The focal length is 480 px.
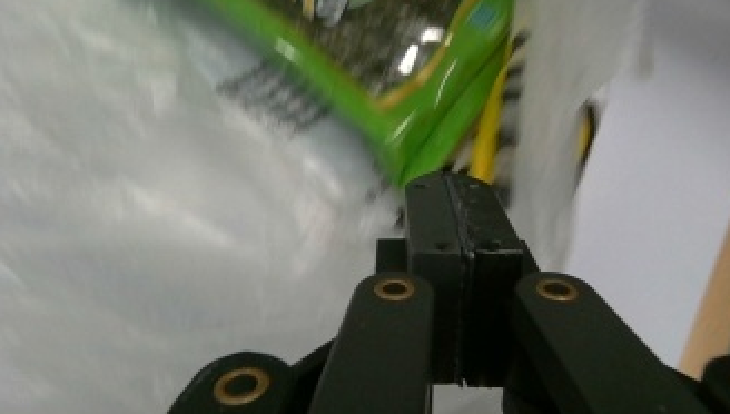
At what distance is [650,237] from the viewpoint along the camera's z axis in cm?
18.4

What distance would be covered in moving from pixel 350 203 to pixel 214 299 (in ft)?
0.159

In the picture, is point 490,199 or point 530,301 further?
point 490,199

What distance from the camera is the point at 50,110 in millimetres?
146

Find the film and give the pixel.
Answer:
[150, 217]

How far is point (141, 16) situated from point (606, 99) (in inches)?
7.33

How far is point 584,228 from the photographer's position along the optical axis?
0.583 feet

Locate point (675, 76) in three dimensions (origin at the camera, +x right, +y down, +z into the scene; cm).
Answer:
(15.1, -6.3, 22.4)

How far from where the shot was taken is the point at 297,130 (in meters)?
0.158

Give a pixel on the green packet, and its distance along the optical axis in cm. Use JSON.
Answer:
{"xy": [370, 41], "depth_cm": 15.8}

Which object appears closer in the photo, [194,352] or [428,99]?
[194,352]

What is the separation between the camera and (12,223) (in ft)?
0.436

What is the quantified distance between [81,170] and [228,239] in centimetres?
4.6

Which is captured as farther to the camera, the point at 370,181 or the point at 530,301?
the point at 370,181

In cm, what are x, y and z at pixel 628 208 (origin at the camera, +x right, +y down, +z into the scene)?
(10.6, 0.0, 18.7)

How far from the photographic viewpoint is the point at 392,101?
150 millimetres

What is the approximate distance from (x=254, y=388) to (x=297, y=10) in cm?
12.7

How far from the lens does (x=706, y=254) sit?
0.187m

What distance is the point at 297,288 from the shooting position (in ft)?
0.467
